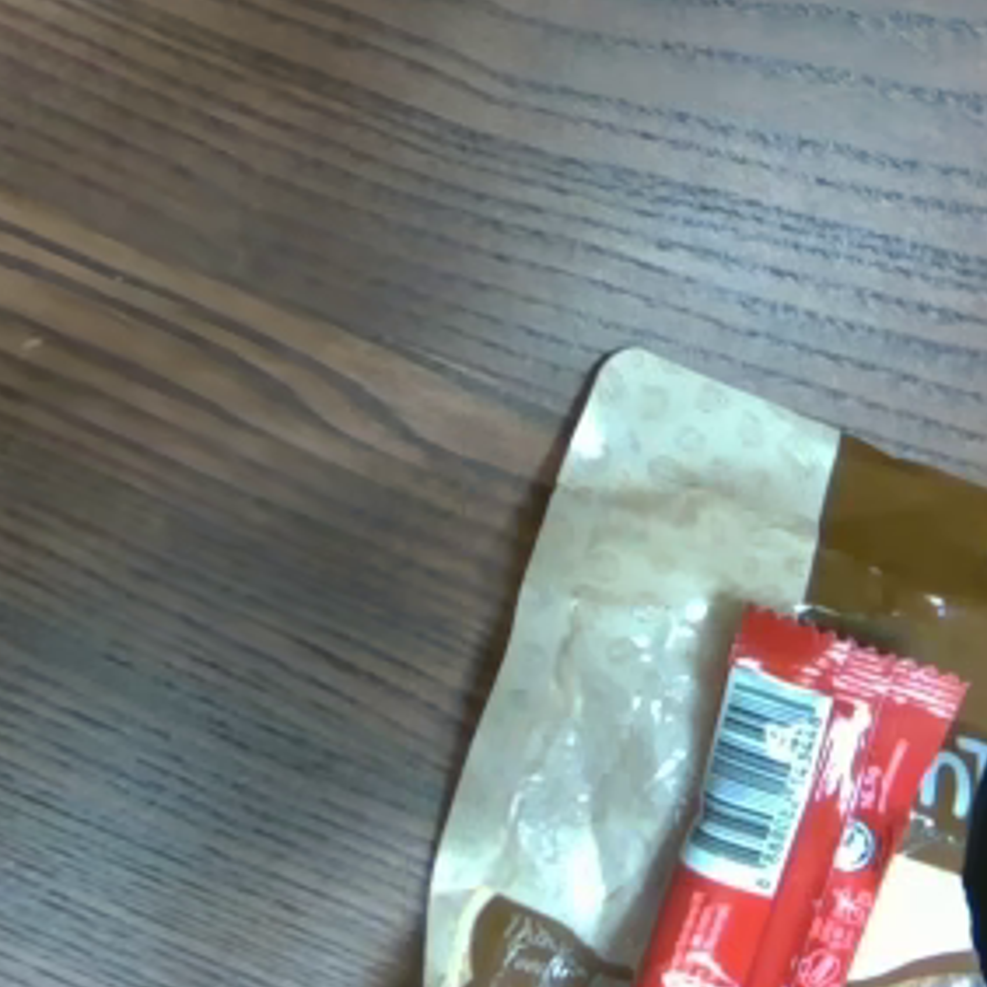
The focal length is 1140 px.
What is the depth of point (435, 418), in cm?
20.2
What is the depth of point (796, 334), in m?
0.20
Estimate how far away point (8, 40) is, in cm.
19.8
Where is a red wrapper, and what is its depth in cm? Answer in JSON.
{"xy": [834, 715], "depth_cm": 17.1}
